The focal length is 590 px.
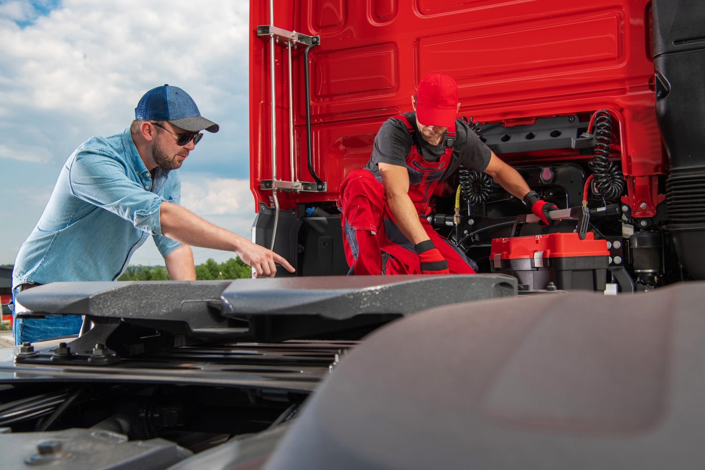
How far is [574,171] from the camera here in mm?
2842

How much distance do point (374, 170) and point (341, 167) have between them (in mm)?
283

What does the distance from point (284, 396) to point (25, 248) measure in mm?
1851

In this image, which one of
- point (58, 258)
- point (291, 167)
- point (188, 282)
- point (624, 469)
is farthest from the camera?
point (291, 167)

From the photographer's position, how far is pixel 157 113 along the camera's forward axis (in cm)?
231

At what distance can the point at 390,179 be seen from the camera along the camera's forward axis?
2910mm

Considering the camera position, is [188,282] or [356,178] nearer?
[188,282]

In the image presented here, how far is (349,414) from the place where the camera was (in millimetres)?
427

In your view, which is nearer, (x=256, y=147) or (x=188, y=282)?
(x=188, y=282)

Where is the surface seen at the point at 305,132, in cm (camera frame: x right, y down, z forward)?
(-27, -58, 334)

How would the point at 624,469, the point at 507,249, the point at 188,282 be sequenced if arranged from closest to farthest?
the point at 624,469 → the point at 188,282 → the point at 507,249

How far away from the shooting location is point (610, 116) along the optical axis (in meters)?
2.62

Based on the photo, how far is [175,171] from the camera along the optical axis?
2.55 meters

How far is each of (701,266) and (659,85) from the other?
0.74m

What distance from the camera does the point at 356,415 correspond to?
42 cm

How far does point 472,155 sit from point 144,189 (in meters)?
1.55

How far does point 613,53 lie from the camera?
8.59 ft

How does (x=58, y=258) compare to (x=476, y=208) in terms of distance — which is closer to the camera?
(x=58, y=258)

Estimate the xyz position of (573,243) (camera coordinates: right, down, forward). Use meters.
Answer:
(0.96, 0.04, 2.54)

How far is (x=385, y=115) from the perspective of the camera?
3125 mm

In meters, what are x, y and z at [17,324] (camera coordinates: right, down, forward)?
(-1.29, 0.34, 2.25)

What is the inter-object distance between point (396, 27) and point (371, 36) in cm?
15

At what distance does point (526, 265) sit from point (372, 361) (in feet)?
7.65
